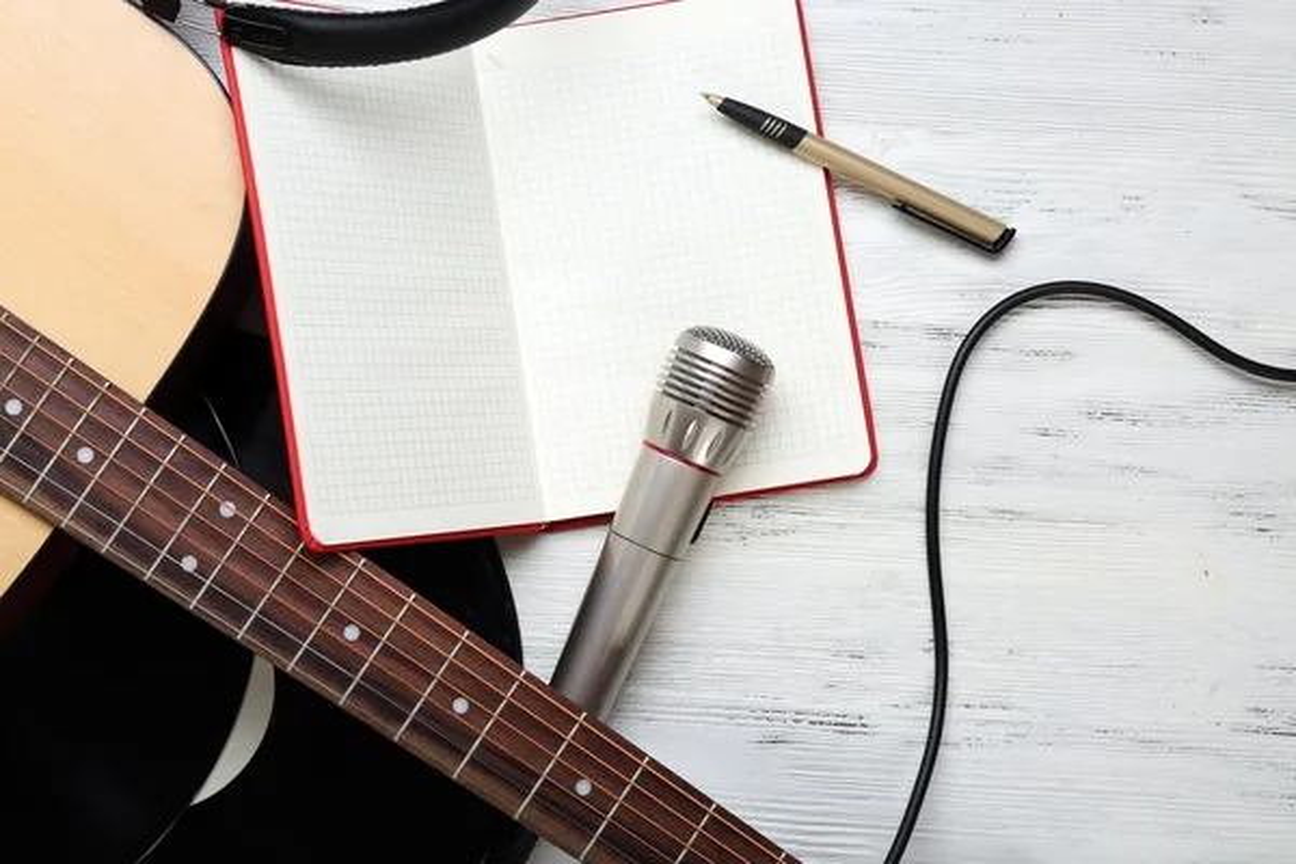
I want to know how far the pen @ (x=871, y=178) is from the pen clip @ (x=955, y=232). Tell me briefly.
Best guess: 0.046 meters.
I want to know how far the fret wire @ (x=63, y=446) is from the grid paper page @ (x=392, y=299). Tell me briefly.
Best guess: 0.142 meters.
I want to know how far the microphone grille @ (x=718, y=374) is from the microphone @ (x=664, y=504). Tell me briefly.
Best guess: 0.059 meters.
